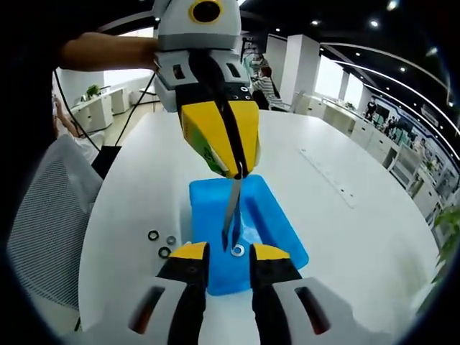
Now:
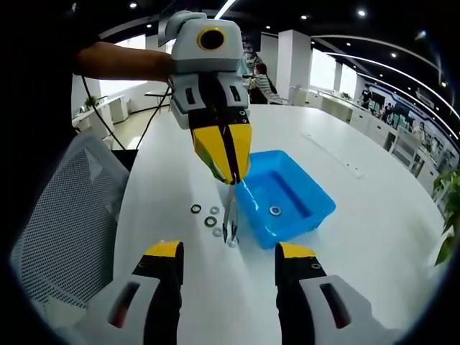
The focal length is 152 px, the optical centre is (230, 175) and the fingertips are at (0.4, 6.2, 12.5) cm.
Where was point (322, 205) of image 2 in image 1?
[293, 251]
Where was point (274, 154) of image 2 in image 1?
[251, 180]
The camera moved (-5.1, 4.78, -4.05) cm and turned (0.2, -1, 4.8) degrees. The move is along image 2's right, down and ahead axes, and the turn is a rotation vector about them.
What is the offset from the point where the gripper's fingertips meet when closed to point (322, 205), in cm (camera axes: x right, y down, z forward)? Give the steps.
Same point in image 1: (293, 251)
Lens distortion: too large to triangulate
Depth ≈ 20.6 cm
Right of the camera ≈ 14.4 cm
Down from the camera ≈ 4.8 cm
From the fingertips = (right, down, depth) − fingertips = (14.4, 4.8, 20.6) − (0.4, 6.2, 12.5) = (14.0, -1.4, 8.1) cm
Between the fingers? no
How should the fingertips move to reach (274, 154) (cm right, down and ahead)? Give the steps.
Same point in image 1: (251, 180)
Lens distortion: small
With the camera's turn undone = (251, 180) rotated by (-0.2, 1, -4.8) degrees = (254, 179)
Parallax in y = 179 − 154 = 25 px
Pixels from centre = 179 − 175 = 4 px
Depth = (focal length × move down − pixels from centre × move ahead) / parallax = (152 × 4.78 − 4 × (-4.05)) / 25 = (726.56 − (-16.2)) / 25 = 742.76 / 25 = 29.7 cm
Right of the camera ≈ 8.9 cm
Down from the camera ≈ -4.2 cm
From the fingertips = (right, down, depth) − fingertips = (8.9, -4.2, 29.7) − (0.4, 6.2, 12.5) = (8.5, -10.4, 17.2) cm
Between the fingers? no
